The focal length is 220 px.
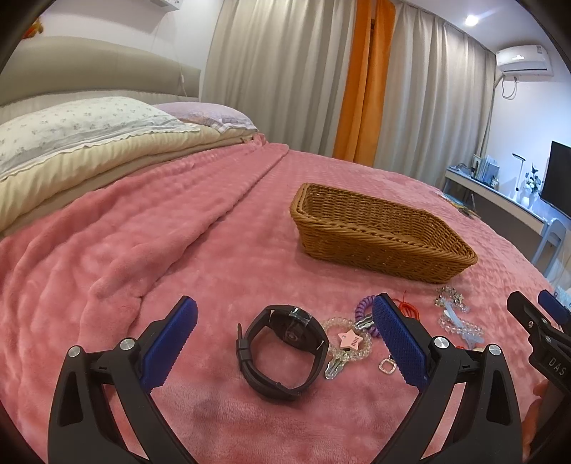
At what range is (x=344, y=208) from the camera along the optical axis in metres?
0.396

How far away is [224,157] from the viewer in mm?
717

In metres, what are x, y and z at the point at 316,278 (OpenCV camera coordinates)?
(0.036, 0.048, 0.248)

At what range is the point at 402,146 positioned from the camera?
181.2 cm

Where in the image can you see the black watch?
[284,352]

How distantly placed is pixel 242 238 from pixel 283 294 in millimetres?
113

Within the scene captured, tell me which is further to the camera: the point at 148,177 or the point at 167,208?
the point at 148,177

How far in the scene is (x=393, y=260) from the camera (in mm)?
255

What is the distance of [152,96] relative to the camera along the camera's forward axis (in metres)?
0.902

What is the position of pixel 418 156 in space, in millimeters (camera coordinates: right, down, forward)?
(1344, -807, 1818)

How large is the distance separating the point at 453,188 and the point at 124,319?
2675 mm

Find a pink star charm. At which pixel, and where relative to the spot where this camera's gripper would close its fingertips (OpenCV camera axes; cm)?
(348, 339), offset (5.5, 5.5, 4.1)

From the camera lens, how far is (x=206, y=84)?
1.735 metres

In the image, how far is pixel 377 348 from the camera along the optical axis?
0.547 ft

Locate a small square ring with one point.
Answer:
[387, 366]

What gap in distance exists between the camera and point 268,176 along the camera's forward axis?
63.1cm

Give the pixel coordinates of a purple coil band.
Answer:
(361, 314)

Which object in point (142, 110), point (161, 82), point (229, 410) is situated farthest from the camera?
point (161, 82)

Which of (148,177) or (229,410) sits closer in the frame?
(229,410)

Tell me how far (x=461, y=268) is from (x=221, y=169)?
59.8 cm

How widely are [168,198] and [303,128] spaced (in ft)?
5.897

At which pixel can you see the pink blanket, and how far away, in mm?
(150, 250), 188 mm
